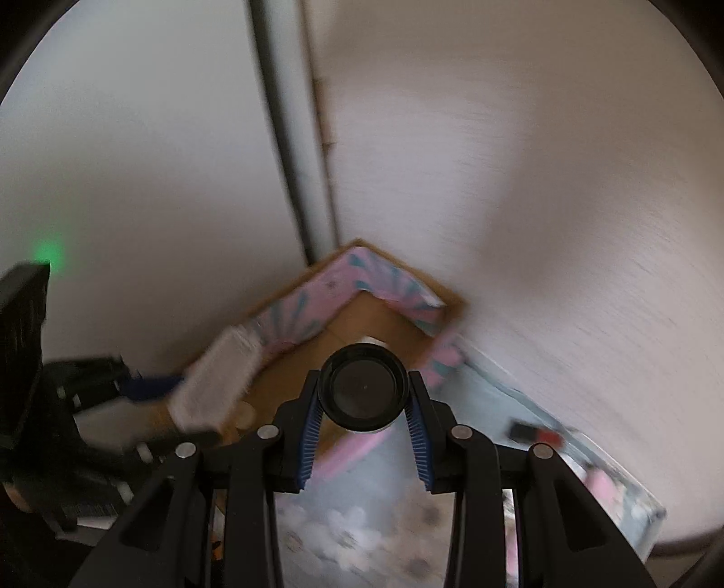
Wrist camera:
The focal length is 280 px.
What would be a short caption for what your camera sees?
Gripper over a cluttered corner with an open box

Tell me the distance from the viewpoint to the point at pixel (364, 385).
4.2 inches

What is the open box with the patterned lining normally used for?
Holding or storing things

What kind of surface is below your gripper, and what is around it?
It is a pale surface with a flower pattern, set in a corner against plain light walls.

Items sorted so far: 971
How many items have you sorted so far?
I have sorted 971 items so far.

